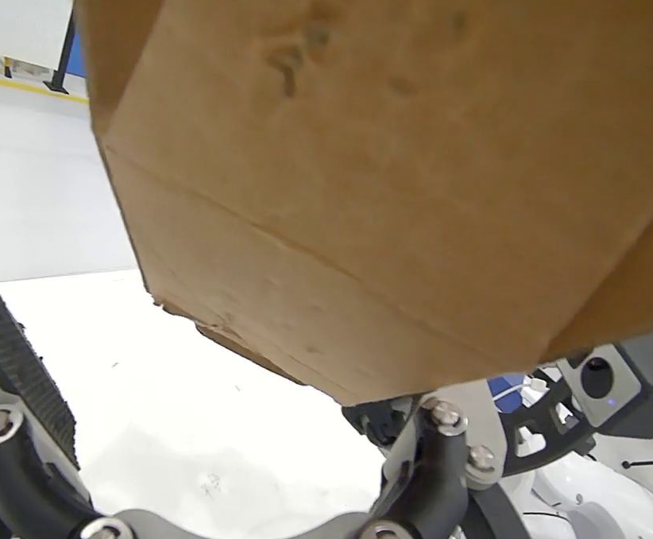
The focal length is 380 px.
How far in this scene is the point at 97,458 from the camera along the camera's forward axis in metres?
0.298

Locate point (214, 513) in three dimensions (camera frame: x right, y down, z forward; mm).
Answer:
(-103, 233, 334)

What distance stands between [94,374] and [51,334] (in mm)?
67

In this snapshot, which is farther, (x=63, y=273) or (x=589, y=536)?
(x=63, y=273)

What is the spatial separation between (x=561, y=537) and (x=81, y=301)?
1.634 feet

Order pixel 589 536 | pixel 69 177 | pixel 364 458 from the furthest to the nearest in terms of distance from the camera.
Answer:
pixel 69 177 > pixel 364 458 > pixel 589 536

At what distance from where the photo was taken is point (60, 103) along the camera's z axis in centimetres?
226.0

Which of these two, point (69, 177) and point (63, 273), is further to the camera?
point (69, 177)

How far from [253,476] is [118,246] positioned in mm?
1486

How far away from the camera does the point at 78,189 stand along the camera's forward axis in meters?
1.687

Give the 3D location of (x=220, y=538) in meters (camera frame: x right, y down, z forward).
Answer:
(-0.093, 0.248, 0.319)

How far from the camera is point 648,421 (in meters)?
0.173

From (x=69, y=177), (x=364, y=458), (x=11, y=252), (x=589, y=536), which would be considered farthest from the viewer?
(x=69, y=177)

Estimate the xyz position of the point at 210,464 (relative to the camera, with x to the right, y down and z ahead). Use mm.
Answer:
(-117, 204, 370)

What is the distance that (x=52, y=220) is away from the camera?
1.418 meters

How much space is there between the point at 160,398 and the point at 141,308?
14.0 cm

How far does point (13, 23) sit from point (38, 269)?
1903mm

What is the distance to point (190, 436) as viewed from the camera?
379 mm

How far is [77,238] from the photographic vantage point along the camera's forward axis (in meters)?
1.441

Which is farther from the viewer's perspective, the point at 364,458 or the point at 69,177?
the point at 69,177

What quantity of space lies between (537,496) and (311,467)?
26.3cm

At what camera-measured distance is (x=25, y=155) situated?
5.381ft

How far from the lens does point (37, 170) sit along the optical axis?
1609 mm
